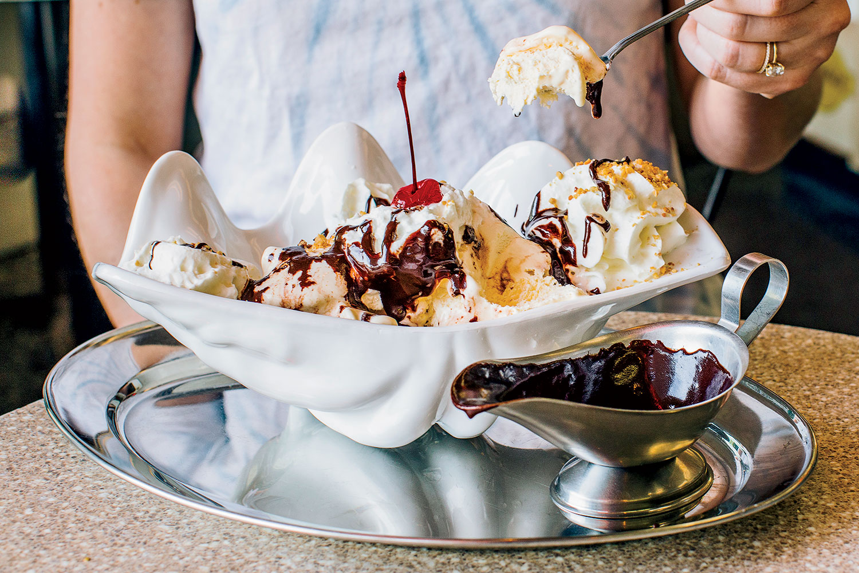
the silver serving tray tip-to-tip length ... 33 cm
the maraschino cherry vs the white clamshell bowl bigger ... the white clamshell bowl
line length the maraschino cherry located at 422,187 to the white clamshell bowl located at 355,350 ... 11 cm
